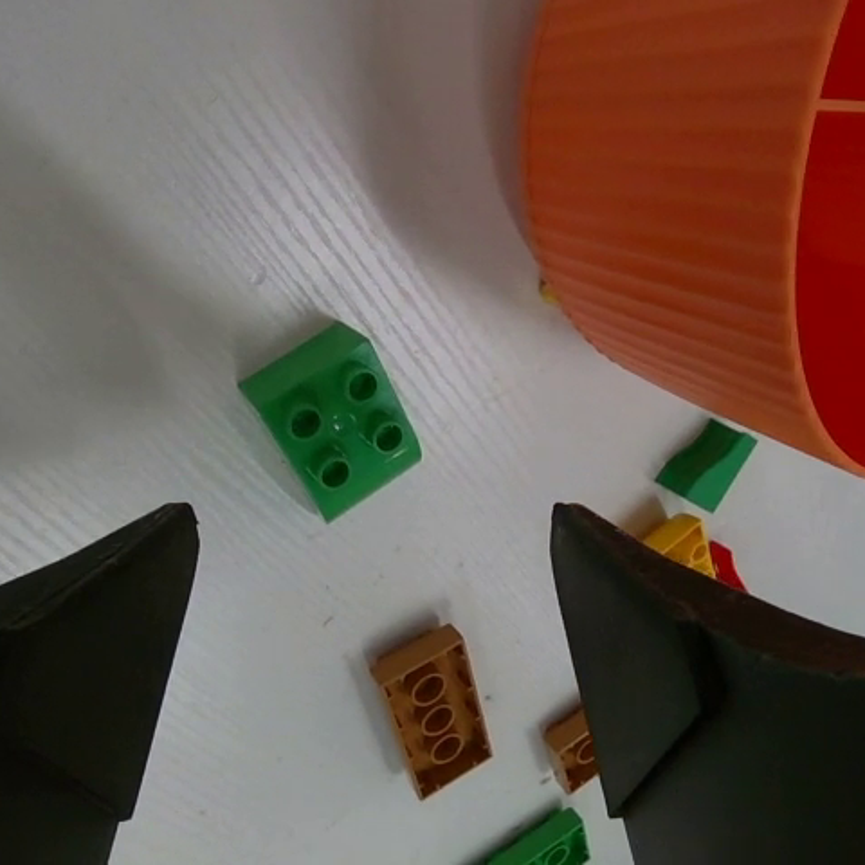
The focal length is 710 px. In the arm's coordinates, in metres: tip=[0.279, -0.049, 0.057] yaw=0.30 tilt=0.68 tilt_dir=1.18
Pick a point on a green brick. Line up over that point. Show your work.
Green brick: at (325, 397)
Where the gripper would land: (321, 472)
Offset right in the picture ~ 0.003 m
Offset up in the picture ~ 0.018 m
Picture right, in the arm's axes = (cos(yaw), sin(yaw)) = (cos(0.30), sin(0.30)) = (0.955, 0.296)
Picture up, in the arm's axes = (-sin(yaw), cos(yaw)) = (-0.296, 0.955)
Move = offset right * picture right + offset up * picture up = 0.003 * (0.955, 0.296) + 0.018 * (-0.296, 0.955) = (-0.002, 0.018) m
New position = tip + move = (0.279, -0.049) + (-0.002, 0.018) = (0.277, -0.031) m
Distance to move = sqrt((-0.002)**2 + 0.018**2) = 0.018 m
Already lined up (within 0.02 m)? 0.018 < 0.02, so yes
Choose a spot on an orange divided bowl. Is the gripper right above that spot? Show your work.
Orange divided bowl: at (745, 166)
Where the gripper would land: (321, 472)
Offset right in the picture ~ 0.048 m
Offset up in the picture ~ 0.070 m
Picture right, in the arm's axes = (cos(yaw), sin(yaw)) = (cos(0.30), sin(0.30)) = (0.955, 0.296)
Picture up, in the arm's axes = (-sin(yaw), cos(yaw)) = (-0.296, 0.955)
Move = offset right * picture right + offset up * picture up = 0.048 * (0.955, 0.296) + 0.070 * (-0.296, 0.955) = (0.025, 0.081) m
New position = tip + move = (0.279, -0.049) + (0.025, 0.081) = (0.304, 0.032) m
Distance to move = sqrt(0.025**2 + 0.081**2) = 0.085 m
Lined up (within 0.02 m)? 0.085 >= 0.02, so no
